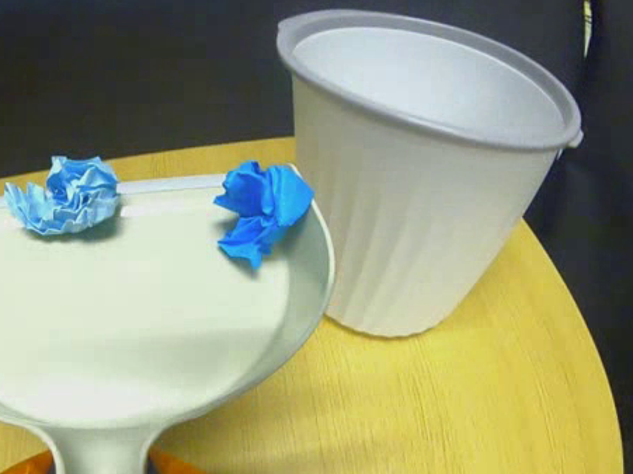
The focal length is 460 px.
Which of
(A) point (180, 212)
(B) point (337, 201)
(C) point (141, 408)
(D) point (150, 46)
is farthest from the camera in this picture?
(D) point (150, 46)

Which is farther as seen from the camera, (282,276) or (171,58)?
(171,58)

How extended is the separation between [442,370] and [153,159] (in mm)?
399

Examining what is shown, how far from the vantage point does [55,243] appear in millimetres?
175

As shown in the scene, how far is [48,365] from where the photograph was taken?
14.2 cm

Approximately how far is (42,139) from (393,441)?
48.0 centimetres

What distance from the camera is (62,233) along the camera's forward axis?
176mm

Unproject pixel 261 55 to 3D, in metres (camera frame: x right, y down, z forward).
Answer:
(-0.037, -0.209, 0.448)

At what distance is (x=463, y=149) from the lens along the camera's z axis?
22.9cm

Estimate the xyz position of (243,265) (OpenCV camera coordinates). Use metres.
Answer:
(-0.030, 0.013, 0.191)

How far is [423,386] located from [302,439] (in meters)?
0.108

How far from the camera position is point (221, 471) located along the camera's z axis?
0.878ft

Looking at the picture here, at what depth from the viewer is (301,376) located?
0.335 m

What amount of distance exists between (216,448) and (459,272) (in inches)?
8.33

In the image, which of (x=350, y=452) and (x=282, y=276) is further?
(x=350, y=452)

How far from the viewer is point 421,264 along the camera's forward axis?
0.304 metres

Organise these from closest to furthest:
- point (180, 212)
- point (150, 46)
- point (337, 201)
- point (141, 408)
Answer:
point (141, 408) < point (180, 212) < point (337, 201) < point (150, 46)

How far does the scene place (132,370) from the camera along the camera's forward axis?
5.99 inches

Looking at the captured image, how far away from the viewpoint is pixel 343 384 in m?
0.335

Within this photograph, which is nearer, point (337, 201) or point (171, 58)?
point (337, 201)

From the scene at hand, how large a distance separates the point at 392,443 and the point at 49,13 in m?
0.501

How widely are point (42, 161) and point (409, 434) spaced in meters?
0.492

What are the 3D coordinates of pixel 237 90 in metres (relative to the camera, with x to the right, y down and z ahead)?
(-0.070, -0.175, 0.470)
